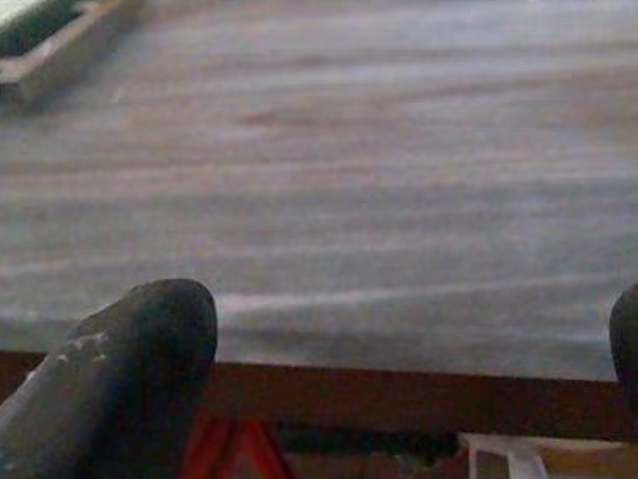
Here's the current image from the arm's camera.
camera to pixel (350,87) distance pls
0.282 m

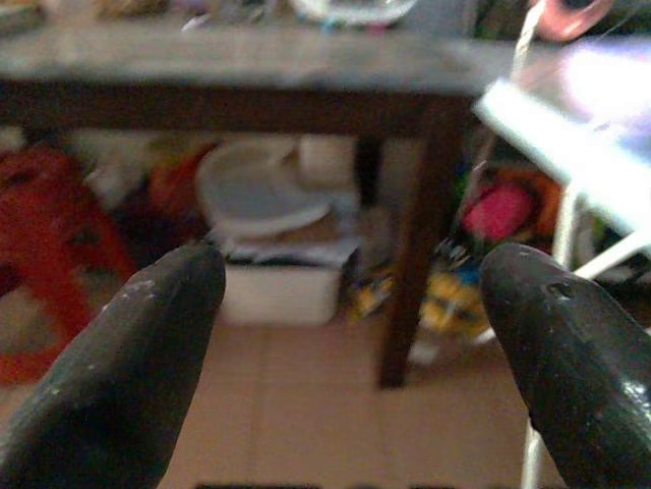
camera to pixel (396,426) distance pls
0.866 m

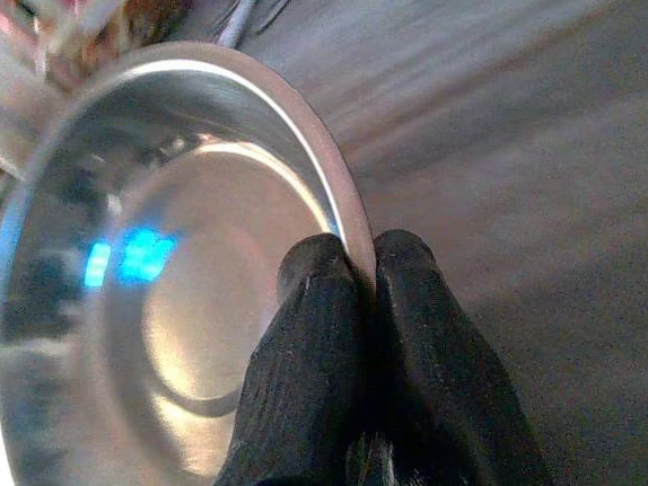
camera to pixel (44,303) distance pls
0.157 m

